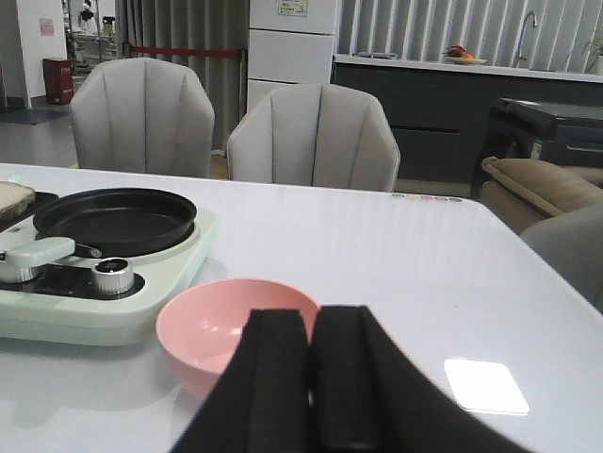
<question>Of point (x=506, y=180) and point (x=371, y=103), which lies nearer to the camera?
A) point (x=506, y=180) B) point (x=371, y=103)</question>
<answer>B</answer>
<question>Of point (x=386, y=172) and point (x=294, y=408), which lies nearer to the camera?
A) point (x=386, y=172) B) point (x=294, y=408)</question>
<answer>B</answer>
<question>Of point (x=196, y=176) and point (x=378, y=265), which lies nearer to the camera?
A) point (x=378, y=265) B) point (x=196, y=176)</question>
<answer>A</answer>
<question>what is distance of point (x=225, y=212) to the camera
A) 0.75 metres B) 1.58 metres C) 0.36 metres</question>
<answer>A</answer>
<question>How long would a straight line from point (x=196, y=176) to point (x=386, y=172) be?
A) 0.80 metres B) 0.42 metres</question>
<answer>A</answer>
